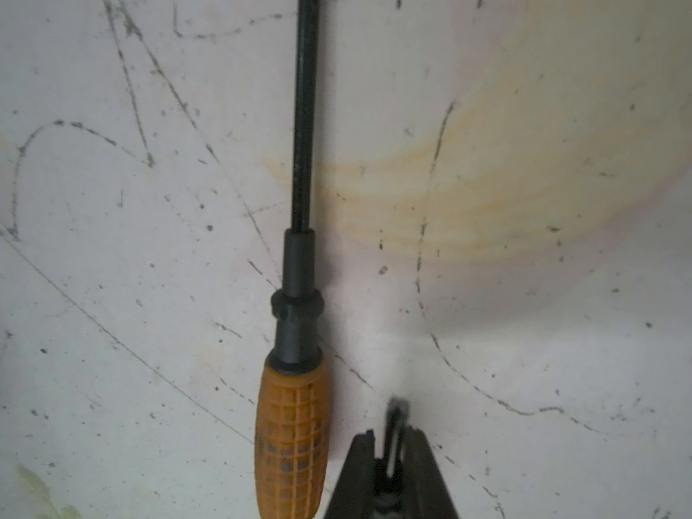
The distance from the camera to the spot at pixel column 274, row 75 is 98 mm.
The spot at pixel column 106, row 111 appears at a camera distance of 116 mm.
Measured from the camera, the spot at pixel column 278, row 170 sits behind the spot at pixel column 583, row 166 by 23 mm.
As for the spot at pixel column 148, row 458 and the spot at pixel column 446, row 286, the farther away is the spot at pixel column 148, row 458.
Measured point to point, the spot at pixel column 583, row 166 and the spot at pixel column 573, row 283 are 33 mm apart.
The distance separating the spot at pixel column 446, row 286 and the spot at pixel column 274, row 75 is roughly 77 mm.
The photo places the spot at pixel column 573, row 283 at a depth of 96 mm.
